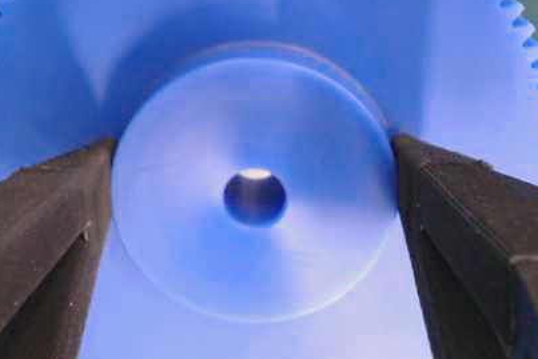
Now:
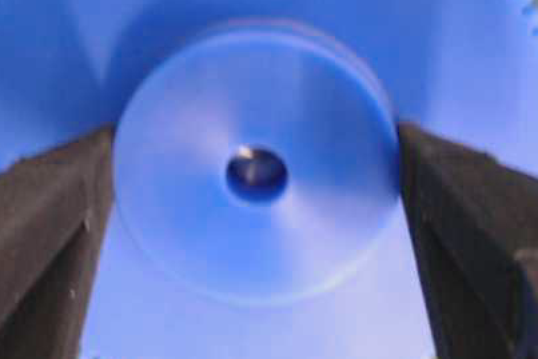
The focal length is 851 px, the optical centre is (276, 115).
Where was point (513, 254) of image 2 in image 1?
on the gripper
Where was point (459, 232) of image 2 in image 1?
on the gripper
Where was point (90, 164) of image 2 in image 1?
moved
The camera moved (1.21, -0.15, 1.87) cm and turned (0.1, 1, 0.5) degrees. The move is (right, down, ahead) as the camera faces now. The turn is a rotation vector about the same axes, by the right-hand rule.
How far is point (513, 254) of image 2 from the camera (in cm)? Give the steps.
In image 1: it moves with the camera, so can't triangulate
Depth by eye ≈ 9.9 cm
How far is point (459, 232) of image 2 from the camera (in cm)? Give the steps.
In image 1: it moves with the camera, so can't triangulate
Depth by eye ≈ 11.7 cm
